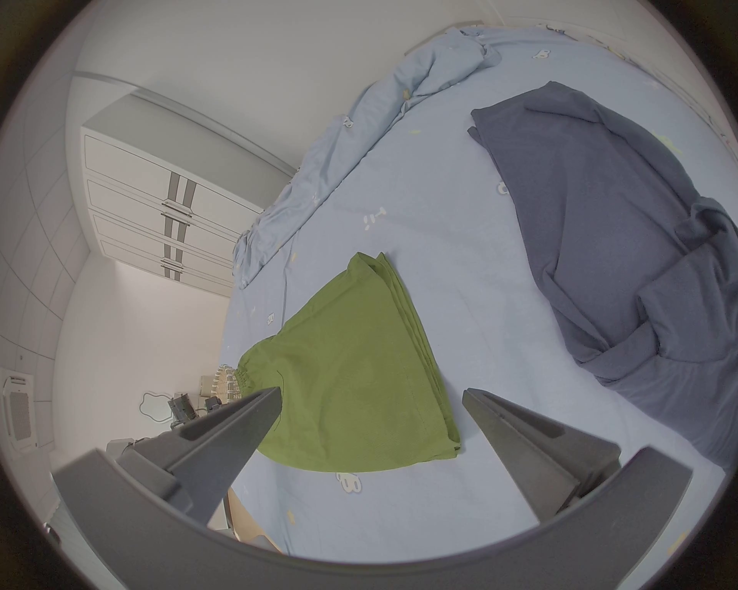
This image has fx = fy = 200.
The spot at (364, 325) sits 0.257 meters from the camera.
The distance from the camera to the spot at (379, 239) exceeds that to the spot at (457, 195) by 0.078 meters.
The spot at (334, 476) is at a depth of 0.226 meters.
The vector from the spot at (197, 217) to the spot at (379, 239) has a length of 1.509 meters.
